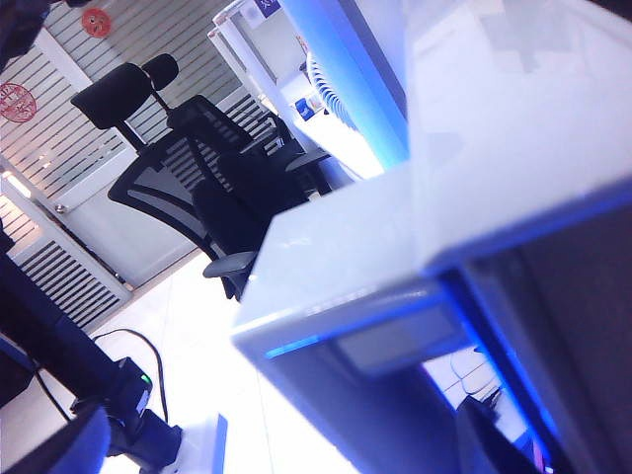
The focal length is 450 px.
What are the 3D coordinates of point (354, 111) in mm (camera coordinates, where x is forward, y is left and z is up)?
(517, -37, 143)

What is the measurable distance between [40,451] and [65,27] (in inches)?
133.75

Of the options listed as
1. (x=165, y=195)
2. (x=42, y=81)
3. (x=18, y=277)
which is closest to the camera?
(x=18, y=277)

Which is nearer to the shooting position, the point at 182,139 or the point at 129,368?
the point at 129,368

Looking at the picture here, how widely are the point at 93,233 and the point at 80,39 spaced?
1273 mm

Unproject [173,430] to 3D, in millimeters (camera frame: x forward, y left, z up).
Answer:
(581, 191, -251)

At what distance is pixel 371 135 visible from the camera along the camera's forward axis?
0.529 m

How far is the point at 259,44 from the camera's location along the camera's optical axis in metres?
1.657

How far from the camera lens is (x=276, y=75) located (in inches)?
67.26

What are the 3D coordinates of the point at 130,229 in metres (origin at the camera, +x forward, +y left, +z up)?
(3.222, 1.364, 0.043)

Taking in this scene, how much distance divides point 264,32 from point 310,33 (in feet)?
4.260

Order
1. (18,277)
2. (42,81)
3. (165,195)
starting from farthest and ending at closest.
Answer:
(42,81), (165,195), (18,277)

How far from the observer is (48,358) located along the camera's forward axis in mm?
490

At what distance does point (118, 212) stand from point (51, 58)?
3.387 feet

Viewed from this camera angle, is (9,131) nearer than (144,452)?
No

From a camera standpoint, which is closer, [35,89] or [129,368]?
[129,368]

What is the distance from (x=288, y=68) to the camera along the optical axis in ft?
5.571

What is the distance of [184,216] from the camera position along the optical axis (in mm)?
1522

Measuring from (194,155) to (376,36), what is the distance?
124.1cm

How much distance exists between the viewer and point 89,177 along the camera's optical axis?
3041 mm

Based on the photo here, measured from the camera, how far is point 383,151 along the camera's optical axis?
53.7 centimetres

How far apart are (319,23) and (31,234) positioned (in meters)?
3.318

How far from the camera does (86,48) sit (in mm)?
2860
